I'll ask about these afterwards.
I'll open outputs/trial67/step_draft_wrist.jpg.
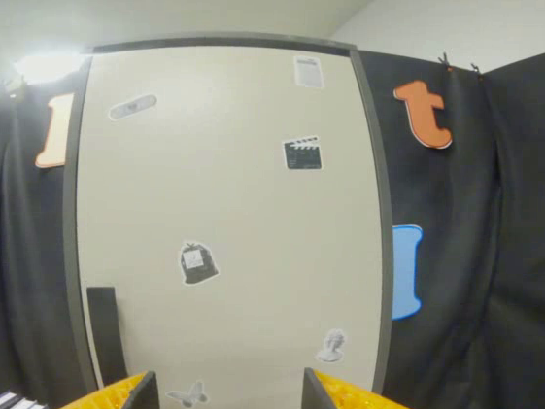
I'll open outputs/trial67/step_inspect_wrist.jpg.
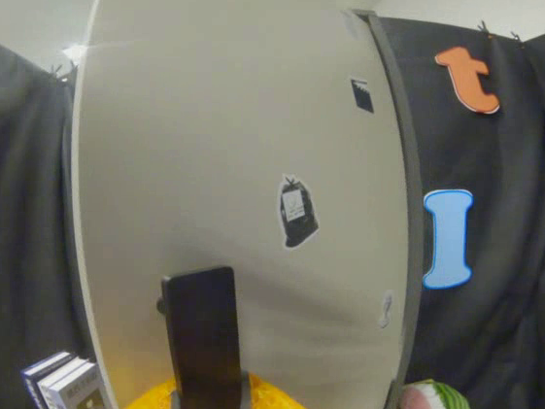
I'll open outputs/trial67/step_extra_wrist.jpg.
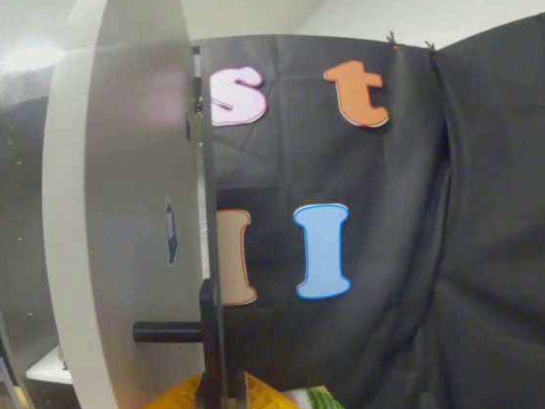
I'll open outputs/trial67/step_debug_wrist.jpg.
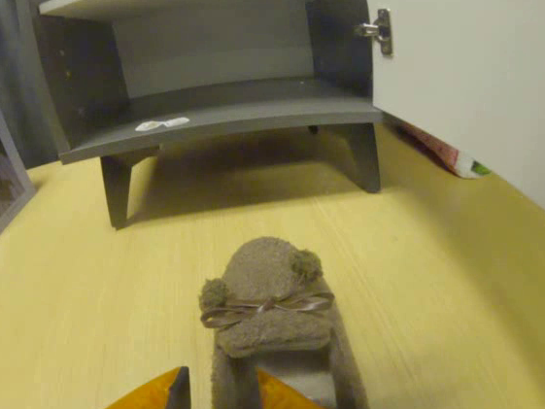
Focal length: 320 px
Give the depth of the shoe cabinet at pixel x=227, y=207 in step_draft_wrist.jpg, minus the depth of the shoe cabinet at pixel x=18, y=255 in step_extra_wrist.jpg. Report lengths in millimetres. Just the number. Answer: -104
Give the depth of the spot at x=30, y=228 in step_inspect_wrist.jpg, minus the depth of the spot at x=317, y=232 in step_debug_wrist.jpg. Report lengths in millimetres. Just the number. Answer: 427
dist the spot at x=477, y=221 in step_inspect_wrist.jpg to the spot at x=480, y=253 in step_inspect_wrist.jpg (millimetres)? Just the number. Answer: 107
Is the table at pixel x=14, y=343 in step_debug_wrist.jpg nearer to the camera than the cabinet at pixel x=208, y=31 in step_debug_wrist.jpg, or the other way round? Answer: table
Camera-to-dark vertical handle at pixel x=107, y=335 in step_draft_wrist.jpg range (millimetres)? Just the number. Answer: 261
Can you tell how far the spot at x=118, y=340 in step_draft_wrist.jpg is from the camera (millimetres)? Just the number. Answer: 264
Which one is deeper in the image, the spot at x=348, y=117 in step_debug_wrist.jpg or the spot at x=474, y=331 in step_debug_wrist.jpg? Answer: spot at x=348, y=117 in step_debug_wrist.jpg
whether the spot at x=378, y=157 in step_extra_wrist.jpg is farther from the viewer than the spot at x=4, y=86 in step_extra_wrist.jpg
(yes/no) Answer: yes
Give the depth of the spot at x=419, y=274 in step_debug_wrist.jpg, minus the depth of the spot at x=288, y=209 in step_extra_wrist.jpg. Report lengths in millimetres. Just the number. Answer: -627
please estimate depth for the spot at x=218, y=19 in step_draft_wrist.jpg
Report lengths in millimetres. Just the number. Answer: 1928
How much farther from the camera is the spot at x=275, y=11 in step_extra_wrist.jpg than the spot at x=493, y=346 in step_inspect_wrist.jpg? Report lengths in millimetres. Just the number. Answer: 1205
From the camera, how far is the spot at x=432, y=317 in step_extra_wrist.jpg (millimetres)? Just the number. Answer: 940
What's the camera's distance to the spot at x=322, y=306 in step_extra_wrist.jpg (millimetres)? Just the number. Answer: 906
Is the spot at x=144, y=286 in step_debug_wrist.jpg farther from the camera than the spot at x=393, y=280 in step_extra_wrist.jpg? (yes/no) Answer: no
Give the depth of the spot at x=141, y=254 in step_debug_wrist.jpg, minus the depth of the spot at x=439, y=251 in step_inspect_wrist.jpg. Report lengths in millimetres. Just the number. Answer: -473
